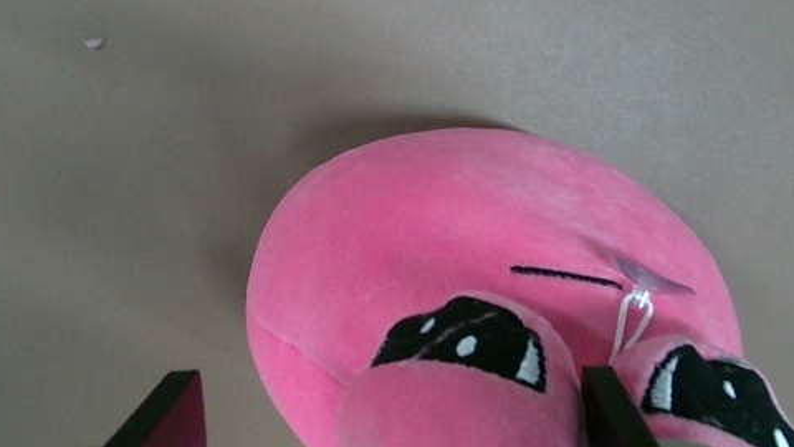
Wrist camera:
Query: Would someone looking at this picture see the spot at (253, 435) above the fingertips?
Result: No.
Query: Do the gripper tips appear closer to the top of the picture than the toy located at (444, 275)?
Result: No.
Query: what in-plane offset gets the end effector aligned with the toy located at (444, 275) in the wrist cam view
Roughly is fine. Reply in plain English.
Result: To line the gripper up with the toy located at (444, 275), it should move 13 millimetres right and 21 millimetres up.
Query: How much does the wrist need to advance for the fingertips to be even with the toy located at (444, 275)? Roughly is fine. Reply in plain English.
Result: To be level with the toy located at (444, 275), the gripper must still advance 21 millimetres.
